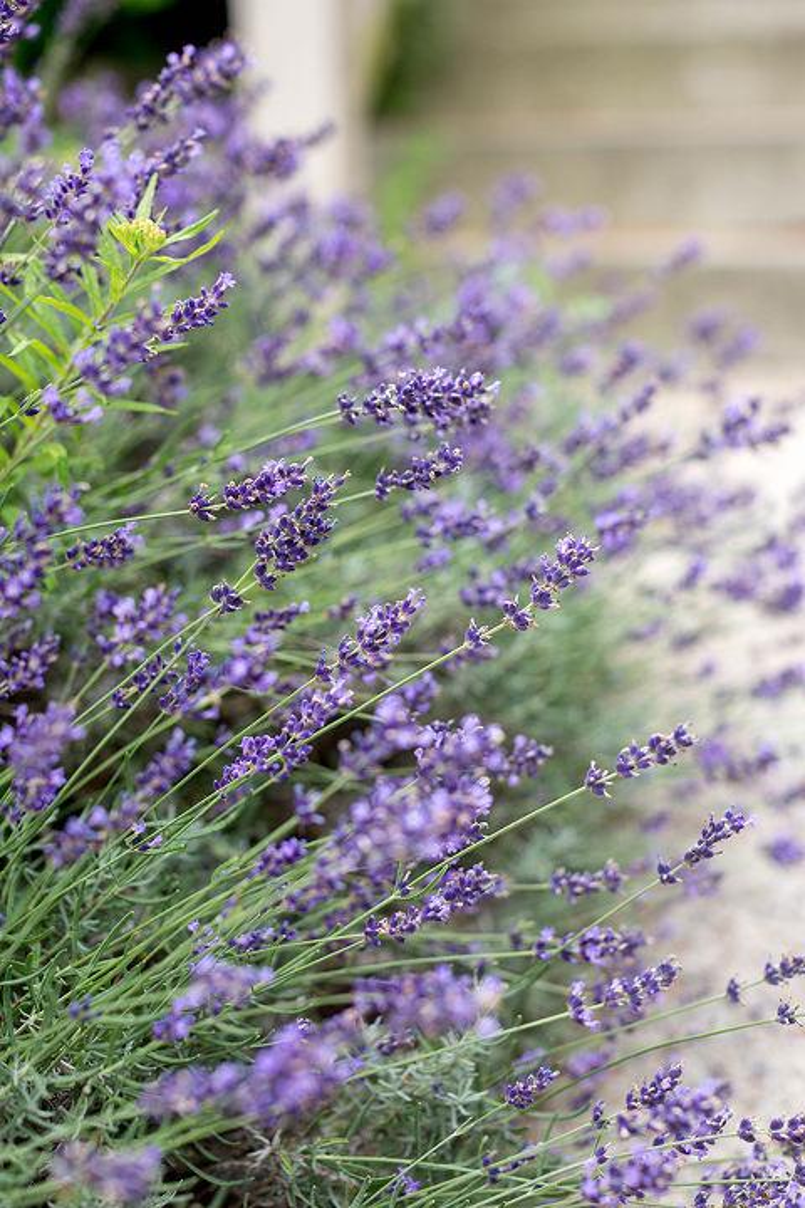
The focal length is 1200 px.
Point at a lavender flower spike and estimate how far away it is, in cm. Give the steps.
Pixel: (379, 631)
Endpoints: (342, 666), (423, 593)
Span in the image = sqrt((423 - 342)**2 + (666 - 593)**2) = 109 px
True span ~ 3.3 cm
Distance = focal length * true span / span in the image = 1200 * 3.3 / 109 = 36.3 cm
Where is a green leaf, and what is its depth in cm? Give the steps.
Pixel: (138, 406)
Endpoints: (106, 405), (178, 413)
Span in the image = sqrt((178 - 106)**2 + (413 - 405)**2) = 72 px
True span ~ 2.5 cm
Distance = focal length * true span / span in the image = 1200 * 2.5 / 72 = 41.7 cm
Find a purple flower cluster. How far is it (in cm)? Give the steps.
Pixel: (267, 1077)
Endpoints: (146, 1111), (358, 1037)
Span in the image = sqrt((358 - 146)**2 + (1111 - 1037)**2) = 225 px
True span ~ 5.3 cm
Distance = focal length * true span / span in the image = 1200 * 5.3 / 225 = 28.3 cm
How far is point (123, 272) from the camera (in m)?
0.393
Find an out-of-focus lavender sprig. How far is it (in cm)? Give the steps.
Pixel: (425, 401)
Endpoints: (339, 406), (493, 396)
Span in the image = sqrt((493 - 339)**2 + (406 - 396)**2) = 154 px
True span ~ 4.9 cm
Distance = focal length * true span / span in the image = 1200 * 4.9 / 154 = 38.2 cm
